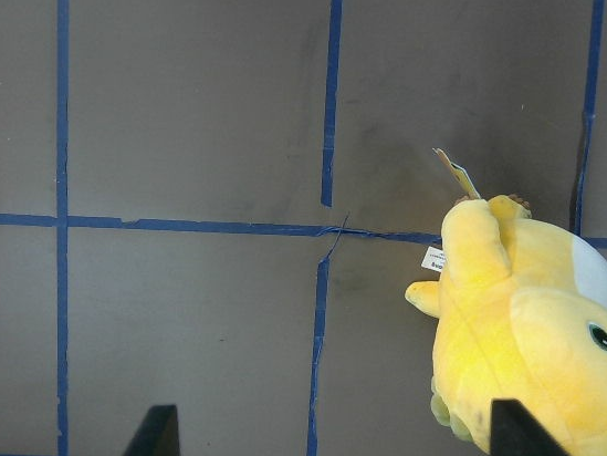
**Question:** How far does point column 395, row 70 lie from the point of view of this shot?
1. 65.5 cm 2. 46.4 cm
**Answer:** 2. 46.4 cm

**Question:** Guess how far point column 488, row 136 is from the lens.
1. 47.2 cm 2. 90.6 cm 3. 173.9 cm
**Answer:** 1. 47.2 cm

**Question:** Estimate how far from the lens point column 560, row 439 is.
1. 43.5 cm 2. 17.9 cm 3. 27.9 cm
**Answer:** 3. 27.9 cm

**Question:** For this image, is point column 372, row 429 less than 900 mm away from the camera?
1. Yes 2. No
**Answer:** 1. Yes

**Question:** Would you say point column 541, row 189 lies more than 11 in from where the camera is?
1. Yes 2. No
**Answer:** 1. Yes

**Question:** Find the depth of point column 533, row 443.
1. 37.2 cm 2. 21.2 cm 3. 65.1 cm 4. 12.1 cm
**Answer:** 4. 12.1 cm

